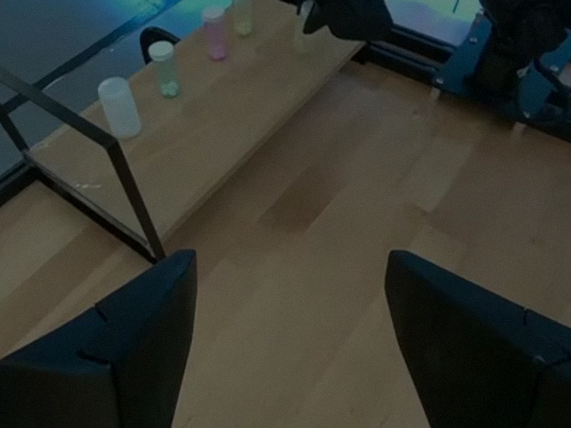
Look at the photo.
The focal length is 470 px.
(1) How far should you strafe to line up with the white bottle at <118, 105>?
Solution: 144 mm to the left
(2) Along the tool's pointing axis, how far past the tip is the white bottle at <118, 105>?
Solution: 382 mm
